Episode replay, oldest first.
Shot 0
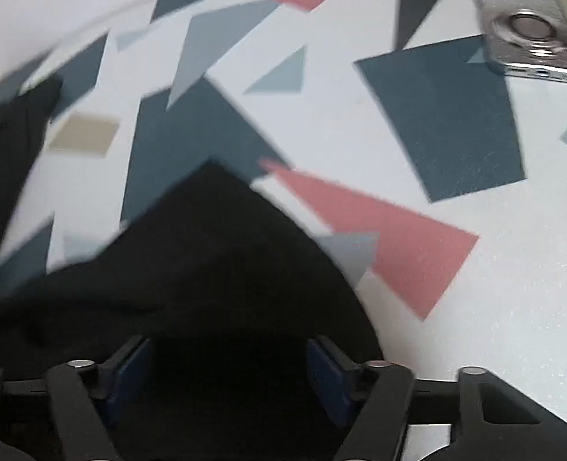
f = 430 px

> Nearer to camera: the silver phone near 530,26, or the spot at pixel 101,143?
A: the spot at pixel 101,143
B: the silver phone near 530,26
B
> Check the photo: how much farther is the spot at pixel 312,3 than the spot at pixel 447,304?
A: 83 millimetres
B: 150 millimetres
B
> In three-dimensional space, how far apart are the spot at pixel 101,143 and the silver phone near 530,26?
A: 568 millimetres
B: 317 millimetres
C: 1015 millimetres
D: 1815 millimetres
B
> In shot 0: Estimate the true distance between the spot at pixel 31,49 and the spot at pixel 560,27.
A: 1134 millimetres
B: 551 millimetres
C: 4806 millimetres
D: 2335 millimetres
B
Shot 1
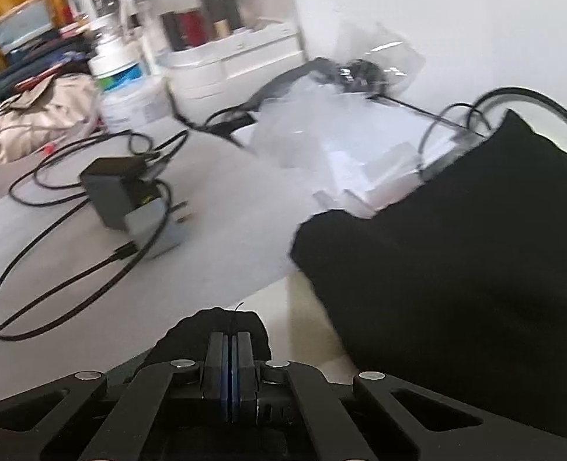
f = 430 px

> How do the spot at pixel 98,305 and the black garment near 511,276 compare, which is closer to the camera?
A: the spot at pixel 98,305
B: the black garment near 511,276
B
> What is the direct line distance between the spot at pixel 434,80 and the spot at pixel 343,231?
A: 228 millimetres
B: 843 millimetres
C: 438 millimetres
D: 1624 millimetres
A
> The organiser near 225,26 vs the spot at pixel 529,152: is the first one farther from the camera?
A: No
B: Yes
B
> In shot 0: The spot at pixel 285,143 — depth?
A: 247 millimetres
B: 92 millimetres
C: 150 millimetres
A
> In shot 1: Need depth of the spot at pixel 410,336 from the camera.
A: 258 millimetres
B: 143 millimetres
A
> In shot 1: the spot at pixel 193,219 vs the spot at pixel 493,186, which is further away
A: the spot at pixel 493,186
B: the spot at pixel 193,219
B
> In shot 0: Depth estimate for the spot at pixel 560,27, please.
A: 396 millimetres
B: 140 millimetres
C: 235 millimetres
C
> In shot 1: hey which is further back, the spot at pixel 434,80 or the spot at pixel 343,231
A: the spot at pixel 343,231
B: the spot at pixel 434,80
B
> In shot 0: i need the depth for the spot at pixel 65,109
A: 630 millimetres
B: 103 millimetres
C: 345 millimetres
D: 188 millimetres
C
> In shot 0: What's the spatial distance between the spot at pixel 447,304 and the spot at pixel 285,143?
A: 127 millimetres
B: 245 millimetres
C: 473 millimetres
A
